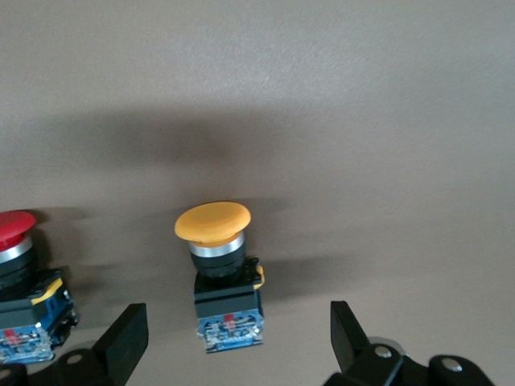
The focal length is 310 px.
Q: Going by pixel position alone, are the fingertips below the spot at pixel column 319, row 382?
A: no
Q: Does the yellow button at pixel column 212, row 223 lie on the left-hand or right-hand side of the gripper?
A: left
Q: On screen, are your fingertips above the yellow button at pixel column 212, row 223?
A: no
